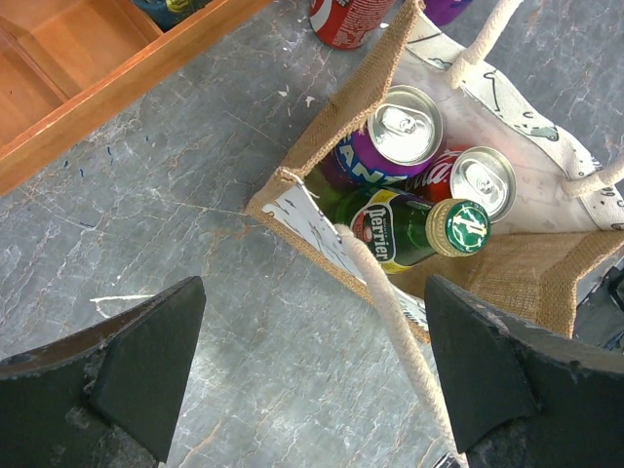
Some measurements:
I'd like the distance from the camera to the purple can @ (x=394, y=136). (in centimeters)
It's about 24.7cm away.

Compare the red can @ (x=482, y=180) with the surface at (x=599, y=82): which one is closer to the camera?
That would be the red can @ (x=482, y=180).

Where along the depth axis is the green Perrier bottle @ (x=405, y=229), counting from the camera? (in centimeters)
Looks like 21.3cm.

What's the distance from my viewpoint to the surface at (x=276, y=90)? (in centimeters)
34.7cm or so.

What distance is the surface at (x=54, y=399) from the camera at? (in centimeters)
It's roughly 6.4cm from the lens.

